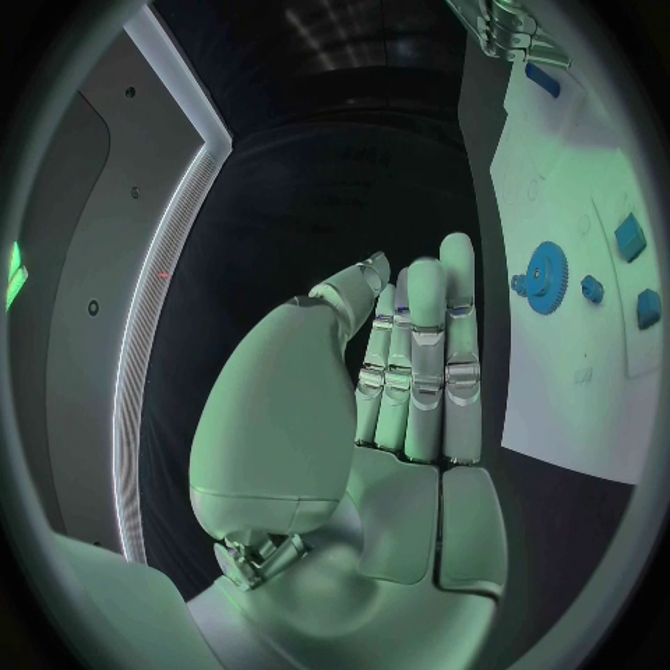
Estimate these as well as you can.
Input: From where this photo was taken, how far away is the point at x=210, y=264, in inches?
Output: Somewhere near 35.3 in.
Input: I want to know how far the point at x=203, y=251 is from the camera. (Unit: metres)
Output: Roughly 0.937 m from the viewpoint.
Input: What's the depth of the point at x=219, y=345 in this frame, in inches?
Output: 31.3 in or so.
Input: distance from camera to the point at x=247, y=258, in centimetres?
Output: Depth: 81.5 cm.
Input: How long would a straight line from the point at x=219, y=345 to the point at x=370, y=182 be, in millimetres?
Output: Just about 896 mm.
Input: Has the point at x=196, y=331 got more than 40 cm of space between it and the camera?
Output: yes
